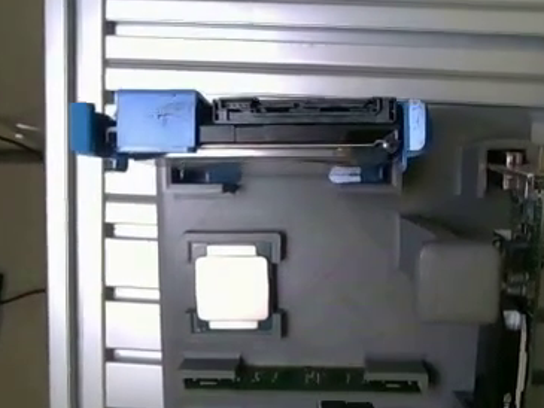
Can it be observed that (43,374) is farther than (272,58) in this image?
Yes

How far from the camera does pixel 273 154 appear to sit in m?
0.20

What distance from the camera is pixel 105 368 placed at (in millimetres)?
372

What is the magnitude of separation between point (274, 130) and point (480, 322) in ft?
0.33

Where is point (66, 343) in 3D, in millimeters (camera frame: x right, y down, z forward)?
(-130, 88, 370)

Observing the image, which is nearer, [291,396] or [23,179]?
[291,396]

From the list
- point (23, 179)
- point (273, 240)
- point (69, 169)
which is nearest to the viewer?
point (273, 240)

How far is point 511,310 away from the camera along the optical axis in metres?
0.27

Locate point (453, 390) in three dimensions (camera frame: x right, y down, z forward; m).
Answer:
(0.109, 0.112, 0.338)

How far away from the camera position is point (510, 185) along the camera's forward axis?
0.28 m

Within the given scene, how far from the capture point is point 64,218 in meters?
0.37

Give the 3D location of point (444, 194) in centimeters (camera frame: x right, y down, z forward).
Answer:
(10.0, -0.5, 33.5)

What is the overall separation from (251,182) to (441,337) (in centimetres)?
14.5

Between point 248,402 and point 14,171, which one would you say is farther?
point 14,171

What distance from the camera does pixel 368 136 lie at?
19.2 centimetres

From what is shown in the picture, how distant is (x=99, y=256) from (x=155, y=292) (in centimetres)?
4.1

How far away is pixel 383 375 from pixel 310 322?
54 millimetres

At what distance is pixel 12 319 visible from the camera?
1.29 metres

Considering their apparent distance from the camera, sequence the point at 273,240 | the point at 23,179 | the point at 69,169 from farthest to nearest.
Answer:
the point at 23,179
the point at 69,169
the point at 273,240

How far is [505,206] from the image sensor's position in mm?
331

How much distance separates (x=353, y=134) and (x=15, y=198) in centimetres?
121.3

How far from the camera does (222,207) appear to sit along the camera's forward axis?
1.142ft

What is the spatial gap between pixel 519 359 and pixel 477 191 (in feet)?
0.29
